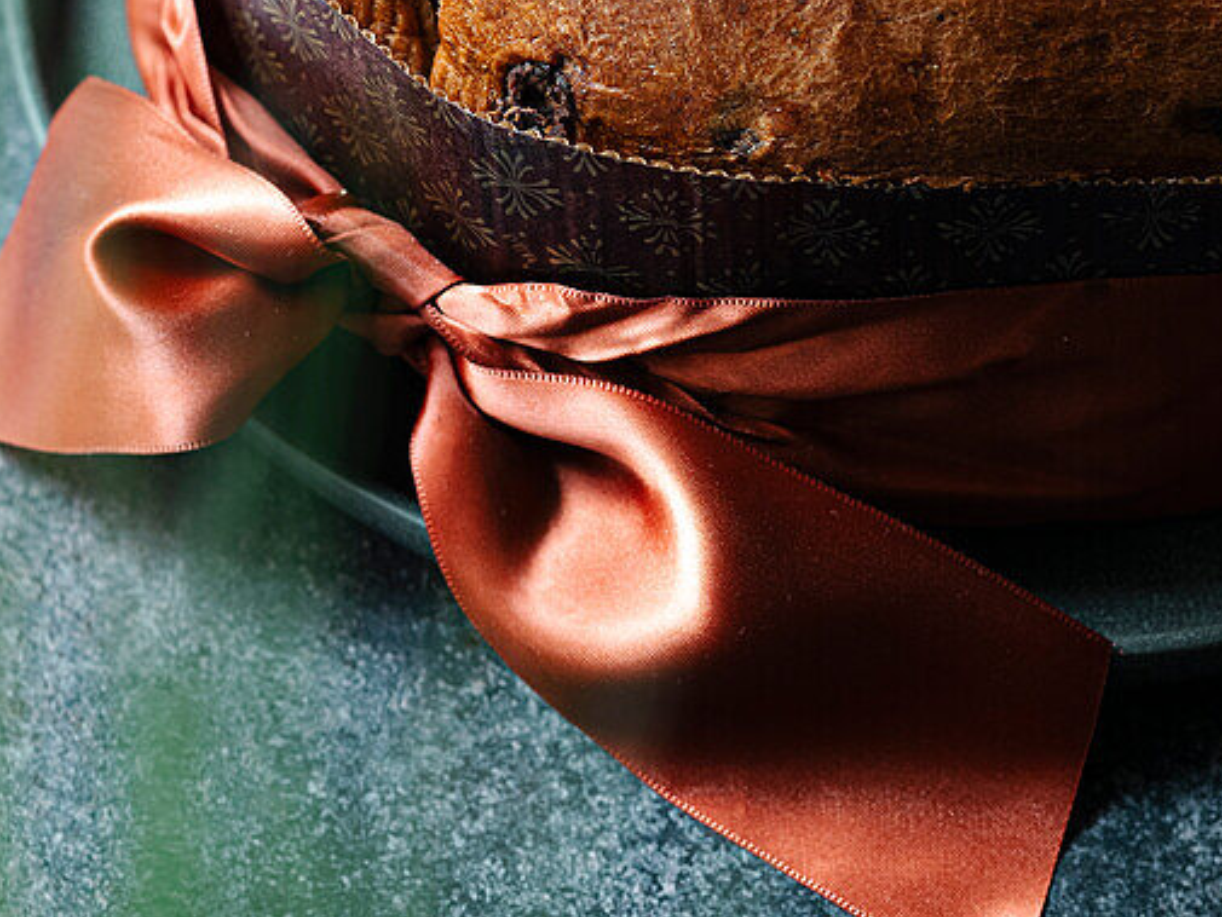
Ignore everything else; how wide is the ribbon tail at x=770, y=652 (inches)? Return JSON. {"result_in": 1.9}
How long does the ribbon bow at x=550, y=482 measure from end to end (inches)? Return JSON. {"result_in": 6.6}
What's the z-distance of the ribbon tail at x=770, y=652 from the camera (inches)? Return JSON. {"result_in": 19.3}
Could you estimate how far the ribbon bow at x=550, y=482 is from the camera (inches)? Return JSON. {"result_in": 19.9}
